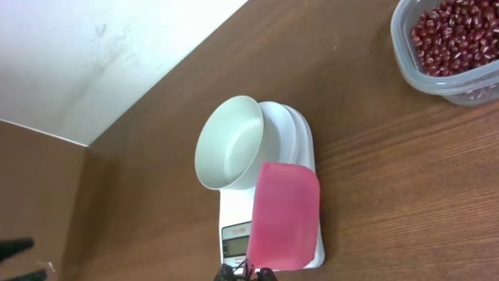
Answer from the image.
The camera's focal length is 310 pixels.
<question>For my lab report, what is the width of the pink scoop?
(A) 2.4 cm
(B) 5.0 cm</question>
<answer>A</answer>
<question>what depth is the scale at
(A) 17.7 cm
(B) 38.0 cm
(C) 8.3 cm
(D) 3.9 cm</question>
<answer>B</answer>
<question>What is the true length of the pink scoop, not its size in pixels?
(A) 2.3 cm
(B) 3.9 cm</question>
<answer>B</answer>
